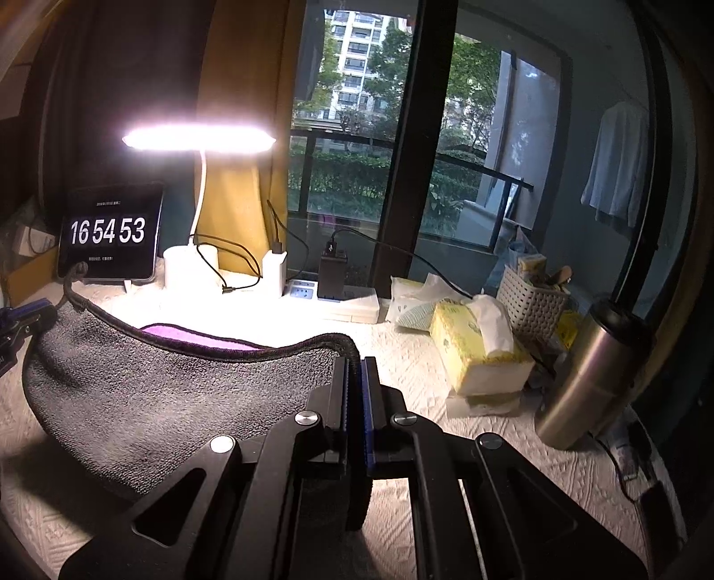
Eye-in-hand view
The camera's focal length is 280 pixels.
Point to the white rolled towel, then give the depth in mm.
This image doesn't seem to have a white rolled towel in it.
Seen from the camera, which is farther off, the spot at pixel (467, 236) or the spot at pixel (567, 244)?
I'd go with the spot at pixel (467, 236).
Give a pixel on a tissue box, and its distance along the optical axis in mm.
(478, 353), 251mm
For the log: distance between the grey towel located at (170, 393) and the spot at pixel (508, 363) in mm?
About 288mm.
Where in the image do you see the power strip, and how far from the camera (in mm)?
(342, 304), 403mm
What's the distance from my viewpoint to the basket in mm?
That's 342mm.
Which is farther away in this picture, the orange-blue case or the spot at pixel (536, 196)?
I don't see the orange-blue case anywhere in the frame.
